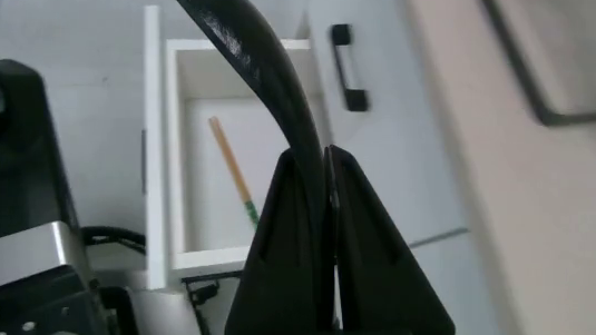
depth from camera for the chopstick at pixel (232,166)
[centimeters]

Its depth is about 60.1 cm.

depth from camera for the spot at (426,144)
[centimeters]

Its depth is about 25.7 cm.

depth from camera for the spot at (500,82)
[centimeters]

Its depth is about 22.5 cm.

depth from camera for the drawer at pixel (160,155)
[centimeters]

Its depth is about 42.7 cm.

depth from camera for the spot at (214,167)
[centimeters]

Its depth is about 59.5 cm.

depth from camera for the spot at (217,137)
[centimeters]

Its depth is about 61.3 cm.

